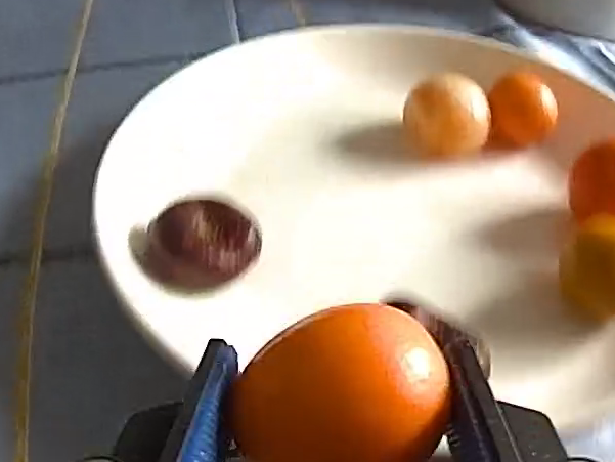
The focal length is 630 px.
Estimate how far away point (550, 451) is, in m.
0.085
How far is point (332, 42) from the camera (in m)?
0.340
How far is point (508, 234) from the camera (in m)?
0.267
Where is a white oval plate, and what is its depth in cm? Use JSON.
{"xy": [286, 126], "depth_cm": 31.5}
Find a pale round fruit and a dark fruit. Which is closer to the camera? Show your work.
Pale round fruit: at (445, 113), depth: about 29.0 cm
Dark fruit: at (201, 242), depth: about 22.1 cm
Compare the depths: 22.1 < 29.0
Answer: dark fruit
